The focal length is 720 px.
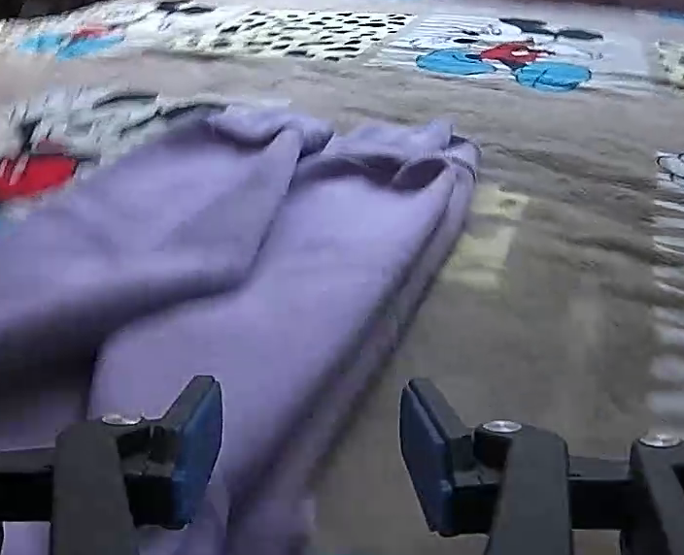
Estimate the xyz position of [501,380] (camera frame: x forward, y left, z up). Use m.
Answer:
(0.284, -0.064, -0.042)

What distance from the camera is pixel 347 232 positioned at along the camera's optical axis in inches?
13.54

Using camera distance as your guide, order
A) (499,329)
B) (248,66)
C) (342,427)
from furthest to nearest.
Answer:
(248,66) > (499,329) > (342,427)

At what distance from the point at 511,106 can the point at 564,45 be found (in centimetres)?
29.6

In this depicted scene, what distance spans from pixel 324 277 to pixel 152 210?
0.385ft

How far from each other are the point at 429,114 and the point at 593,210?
0.187 metres

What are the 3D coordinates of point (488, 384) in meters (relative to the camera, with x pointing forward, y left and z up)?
(0.282, -0.058, -0.043)

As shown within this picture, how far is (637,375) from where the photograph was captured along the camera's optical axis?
0.922 feet

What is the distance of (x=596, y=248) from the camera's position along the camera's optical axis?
37.5 centimetres

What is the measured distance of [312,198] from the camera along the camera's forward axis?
0.390 m

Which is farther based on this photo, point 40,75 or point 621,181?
point 40,75

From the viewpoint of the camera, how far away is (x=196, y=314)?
27.6 centimetres

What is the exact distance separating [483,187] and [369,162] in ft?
0.252

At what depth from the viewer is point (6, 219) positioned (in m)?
0.418

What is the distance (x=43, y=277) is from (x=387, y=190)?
194mm

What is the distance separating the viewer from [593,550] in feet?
0.620

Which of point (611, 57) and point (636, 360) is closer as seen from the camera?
point (636, 360)

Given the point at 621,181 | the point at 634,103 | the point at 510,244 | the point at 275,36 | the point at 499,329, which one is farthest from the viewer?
the point at 275,36

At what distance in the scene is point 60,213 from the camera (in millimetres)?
345

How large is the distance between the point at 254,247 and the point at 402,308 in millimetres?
73

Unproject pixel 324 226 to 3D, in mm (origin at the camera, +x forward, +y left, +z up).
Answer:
(353, 9, 25)

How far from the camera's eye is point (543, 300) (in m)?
0.334

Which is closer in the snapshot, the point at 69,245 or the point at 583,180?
the point at 69,245
